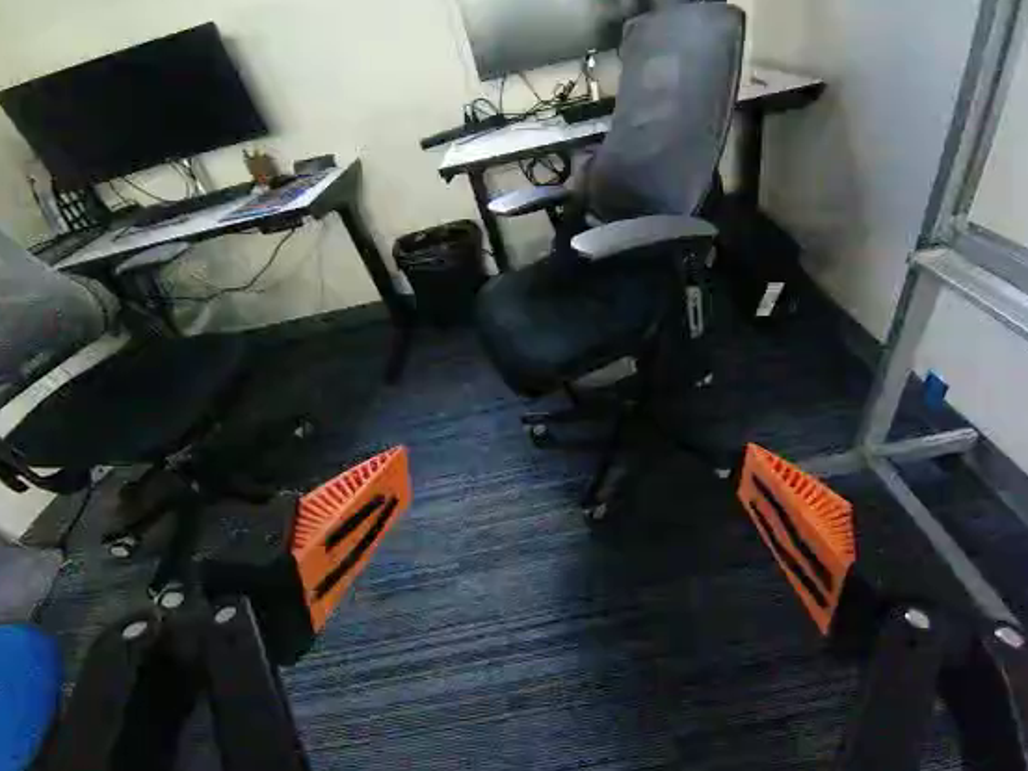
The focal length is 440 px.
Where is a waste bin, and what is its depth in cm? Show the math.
Pixel: (439, 259)
Endpoints: (432, 227), (460, 322)
Apparent size = √((460 - 432)² + (322 - 227)²) = 99 px
True size ≈ 44.4 cm
Distance = focal length × true size / apparent size = 440 × 44.4 / 99 = 197.3 cm
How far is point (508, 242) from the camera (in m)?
2.120
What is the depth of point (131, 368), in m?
1.235
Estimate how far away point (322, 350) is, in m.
2.147
